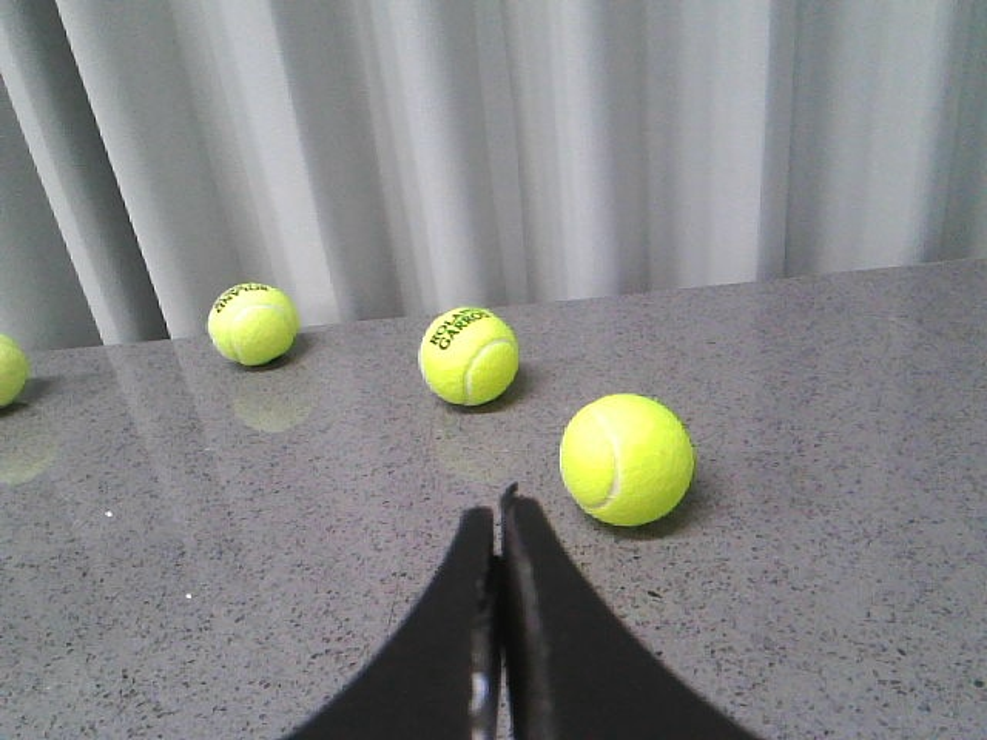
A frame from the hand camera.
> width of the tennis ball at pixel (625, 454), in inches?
2.6
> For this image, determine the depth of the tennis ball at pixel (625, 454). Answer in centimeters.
36.3
